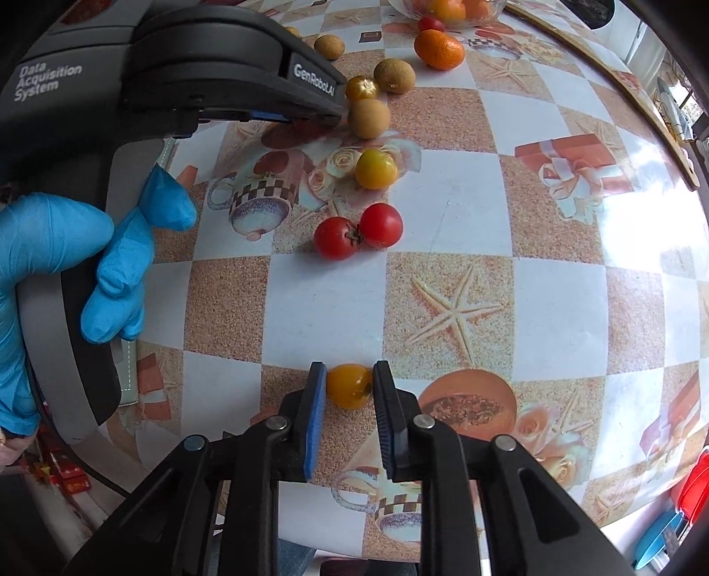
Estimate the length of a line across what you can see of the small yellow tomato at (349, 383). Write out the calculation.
Real span ≈ 2.2 cm
Edges: (349, 363), (349, 410)
Span in pixels = 410 - 363 = 47 px
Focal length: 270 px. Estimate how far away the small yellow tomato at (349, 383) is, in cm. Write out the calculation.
Depth = focal length · real span / span in pixels = 270 · 2.2 / 47 = 12.6 cm
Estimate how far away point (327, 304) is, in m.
0.139
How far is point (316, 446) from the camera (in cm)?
7.8
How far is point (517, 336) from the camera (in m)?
0.114
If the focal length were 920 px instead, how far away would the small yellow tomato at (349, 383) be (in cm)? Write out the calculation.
Depth = focal length · real span / span in pixels = 920 · 2.2 / 47 = 43.1 cm
